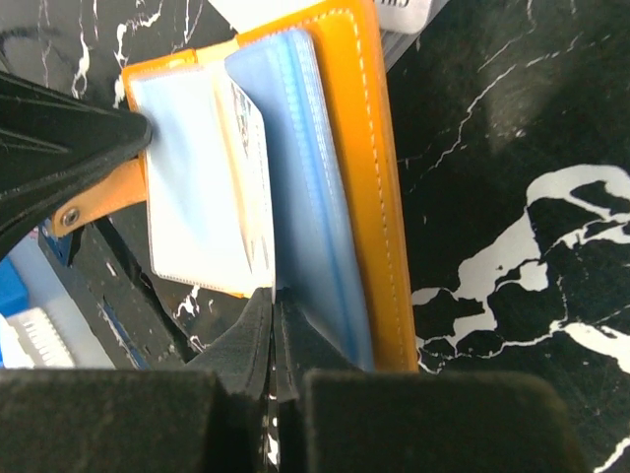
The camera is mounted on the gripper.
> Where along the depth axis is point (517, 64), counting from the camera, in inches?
3.9 in, roughly.
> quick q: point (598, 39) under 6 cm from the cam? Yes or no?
No.
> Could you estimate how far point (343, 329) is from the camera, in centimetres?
Depth: 12.7 cm.
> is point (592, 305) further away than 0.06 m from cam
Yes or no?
Yes.
